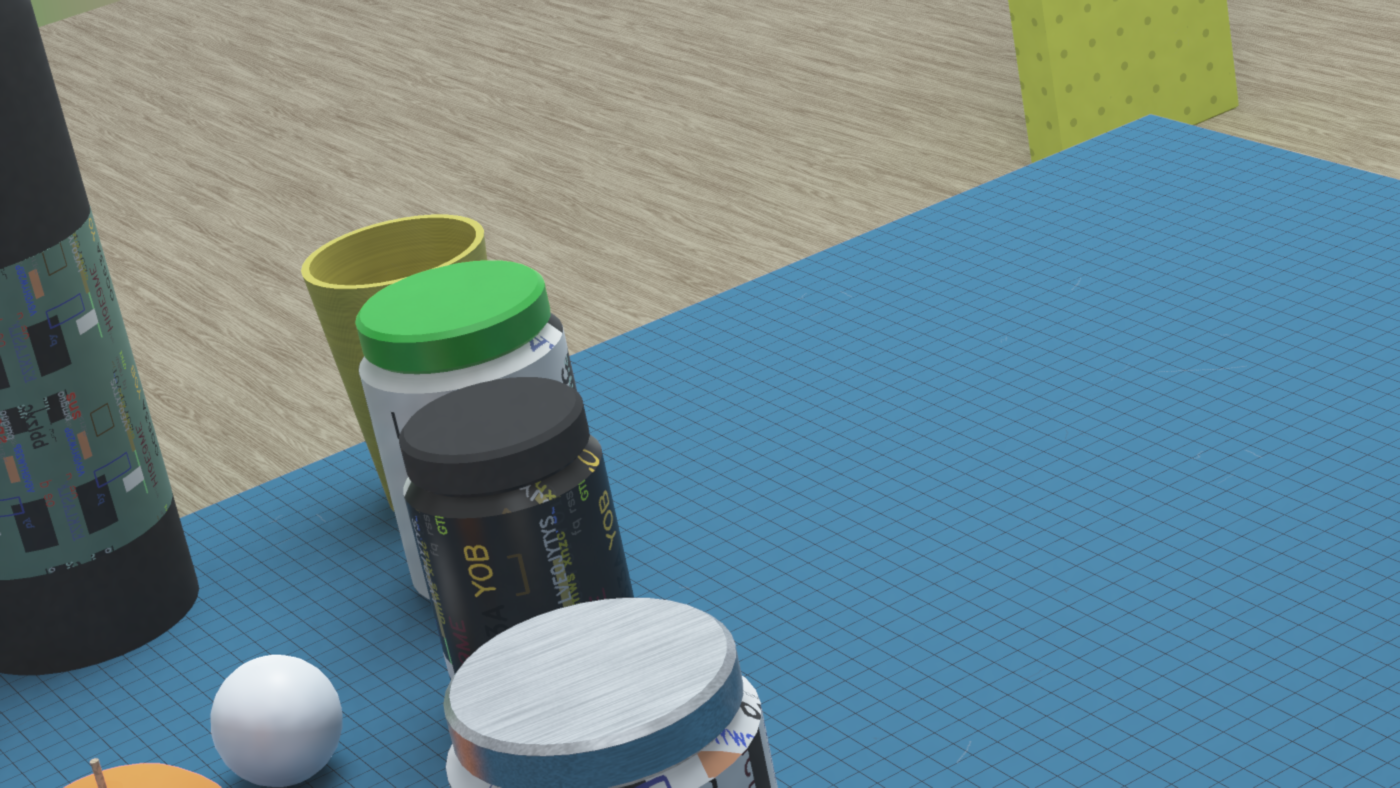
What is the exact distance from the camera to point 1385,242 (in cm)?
118.2

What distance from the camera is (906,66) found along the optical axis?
435.8 centimetres

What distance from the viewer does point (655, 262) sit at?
12.462 ft

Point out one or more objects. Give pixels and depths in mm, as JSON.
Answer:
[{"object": "ball", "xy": [276, 721], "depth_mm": 917}]

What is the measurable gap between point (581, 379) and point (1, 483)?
277mm

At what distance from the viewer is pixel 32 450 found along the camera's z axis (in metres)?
1.013

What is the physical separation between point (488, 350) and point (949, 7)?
3.687 metres

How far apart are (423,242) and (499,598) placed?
0.249 meters

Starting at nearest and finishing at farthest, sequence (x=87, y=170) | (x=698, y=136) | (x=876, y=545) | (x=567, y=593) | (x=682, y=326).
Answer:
(x=567, y=593), (x=876, y=545), (x=682, y=326), (x=698, y=136), (x=87, y=170)

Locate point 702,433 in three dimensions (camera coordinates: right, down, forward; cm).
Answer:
(0.1, 1.6, 113.4)

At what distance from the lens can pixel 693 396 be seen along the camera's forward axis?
1.169m

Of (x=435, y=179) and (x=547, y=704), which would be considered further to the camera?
(x=435, y=179)

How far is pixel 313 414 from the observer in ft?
11.611

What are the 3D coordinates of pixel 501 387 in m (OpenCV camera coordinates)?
(-0.065, -0.002, 0.937)

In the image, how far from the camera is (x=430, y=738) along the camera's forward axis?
95.3 centimetres

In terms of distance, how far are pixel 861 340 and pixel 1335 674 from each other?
348 millimetres

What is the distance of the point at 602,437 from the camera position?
3.767 ft

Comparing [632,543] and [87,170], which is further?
[87,170]
